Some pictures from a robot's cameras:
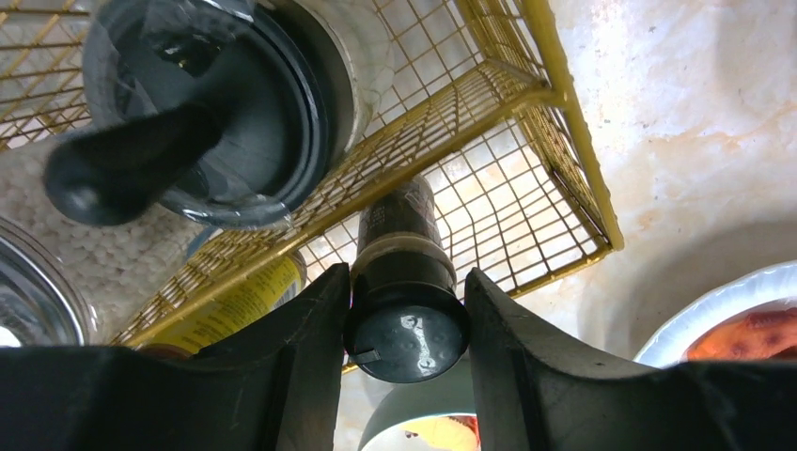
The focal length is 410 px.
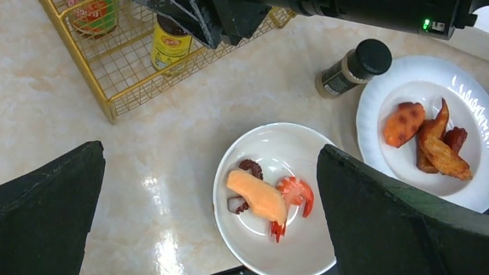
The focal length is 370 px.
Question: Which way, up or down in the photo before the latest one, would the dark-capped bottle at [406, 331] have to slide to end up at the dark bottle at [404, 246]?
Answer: up

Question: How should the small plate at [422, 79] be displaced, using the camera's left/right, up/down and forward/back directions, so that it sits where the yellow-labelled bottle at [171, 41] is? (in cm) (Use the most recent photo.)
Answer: 31.3 cm left, 2.6 cm up, 13.2 cm back

